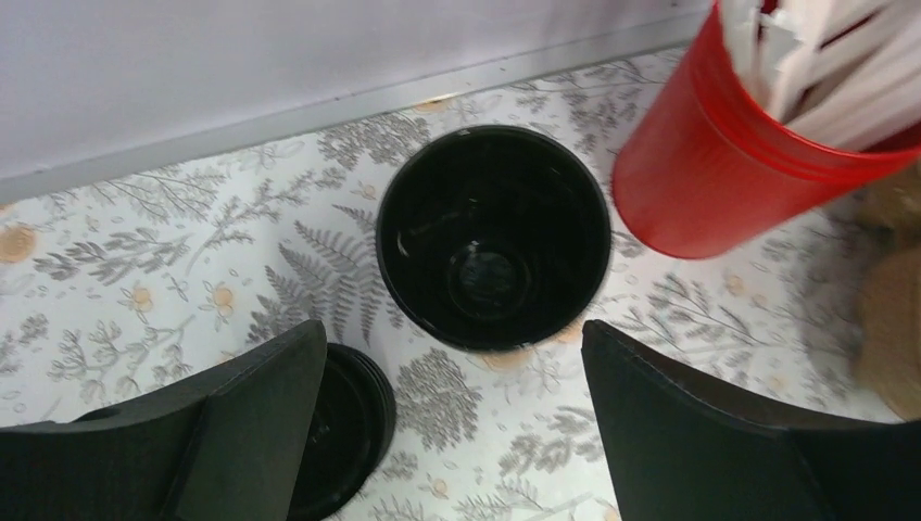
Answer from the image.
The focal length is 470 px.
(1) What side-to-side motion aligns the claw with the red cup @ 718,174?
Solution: Right 12.1 centimetres.
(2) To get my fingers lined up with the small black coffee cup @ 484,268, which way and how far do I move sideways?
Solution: Right 1.7 centimetres.
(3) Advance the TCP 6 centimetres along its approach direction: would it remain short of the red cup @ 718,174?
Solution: Yes.
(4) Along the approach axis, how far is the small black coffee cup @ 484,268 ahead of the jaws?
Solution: 11.8 centimetres.
